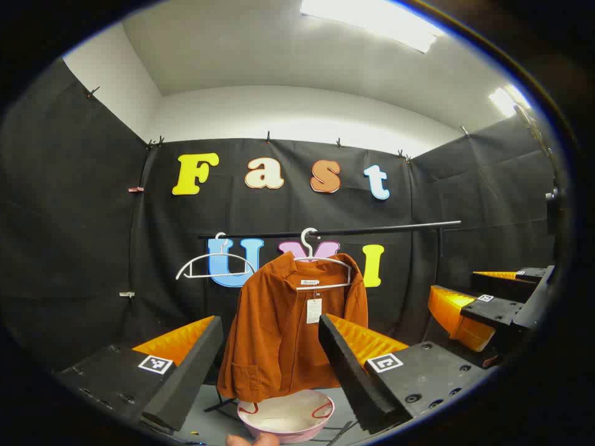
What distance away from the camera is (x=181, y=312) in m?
0.924

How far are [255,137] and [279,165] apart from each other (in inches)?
12.44

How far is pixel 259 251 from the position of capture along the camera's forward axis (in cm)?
107.1

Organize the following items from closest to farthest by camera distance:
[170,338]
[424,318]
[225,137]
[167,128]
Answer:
1. [170,338]
2. [424,318]
3. [225,137]
4. [167,128]

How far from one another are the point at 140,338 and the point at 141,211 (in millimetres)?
943

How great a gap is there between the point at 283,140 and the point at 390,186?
2.727 ft

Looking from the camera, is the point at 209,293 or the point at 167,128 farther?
the point at 167,128

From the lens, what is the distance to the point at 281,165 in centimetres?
120.8

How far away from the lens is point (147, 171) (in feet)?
3.284

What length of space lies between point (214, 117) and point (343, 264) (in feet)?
6.002

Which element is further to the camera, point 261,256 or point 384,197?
point 384,197

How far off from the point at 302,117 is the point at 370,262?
1.531m

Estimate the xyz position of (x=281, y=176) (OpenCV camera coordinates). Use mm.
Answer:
(-96, -330, 1193)

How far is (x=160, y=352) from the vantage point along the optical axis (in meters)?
0.068

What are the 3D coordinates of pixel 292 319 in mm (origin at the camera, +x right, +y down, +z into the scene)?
(-5, 342, 555)

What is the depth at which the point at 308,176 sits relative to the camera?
1224mm

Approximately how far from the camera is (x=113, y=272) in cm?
68.7

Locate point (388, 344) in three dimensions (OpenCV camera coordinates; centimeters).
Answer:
(6.0, 8.3, 9.1)

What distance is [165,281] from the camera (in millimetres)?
933

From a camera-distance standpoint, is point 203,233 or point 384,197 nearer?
point 203,233

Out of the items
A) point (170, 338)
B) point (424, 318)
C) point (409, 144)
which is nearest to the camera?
point (170, 338)

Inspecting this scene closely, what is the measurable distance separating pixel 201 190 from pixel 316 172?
732mm

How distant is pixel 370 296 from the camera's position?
1120mm
